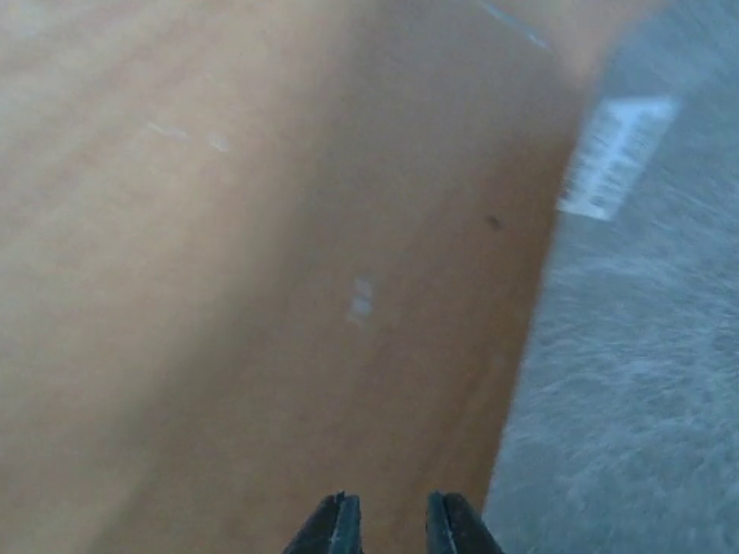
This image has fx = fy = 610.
From the viewpoint of this photo, point (334, 448) is 12.0cm away.
The z-distance from the camera to point (238, 210) is 12.5cm.
Ranking point (494, 389) and point (340, 513) by depth, the farther comes out as point (494, 389).
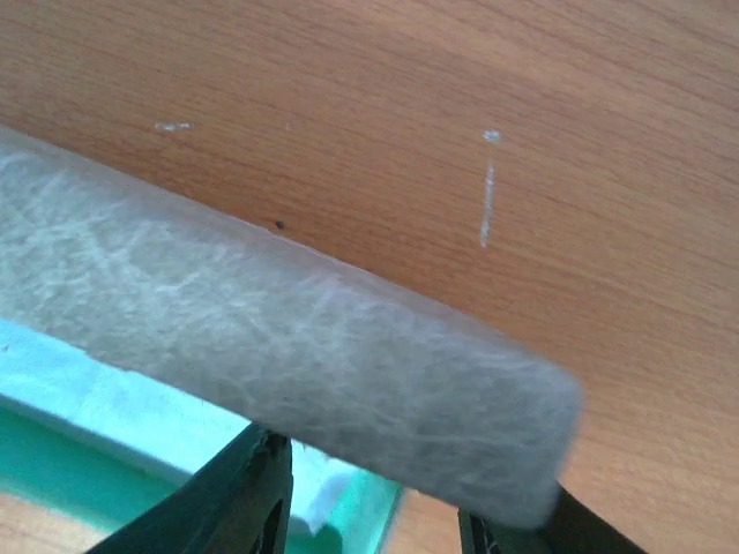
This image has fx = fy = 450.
From the viewpoint of this photo, point (595, 87) is 12.8cm away.
The z-distance from the camera to point (462, 182) is 12.8cm.
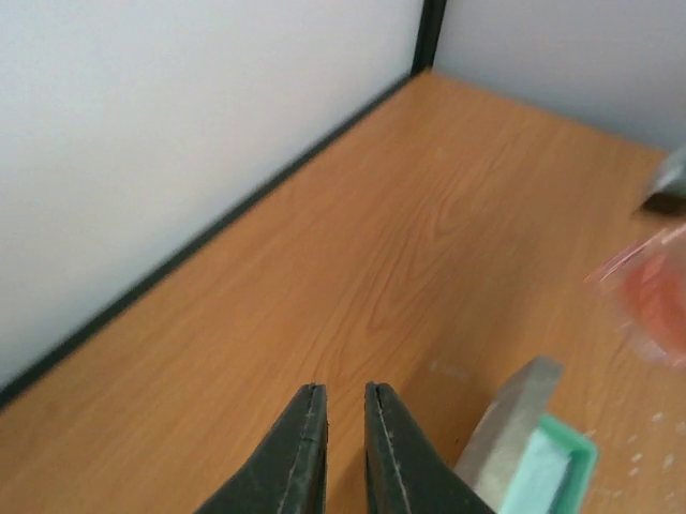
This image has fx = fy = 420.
From the viewpoint of this photo, point (381, 175) is 52.7cm away.
The z-distance from the camera to point (59, 454) is 30.3cm.
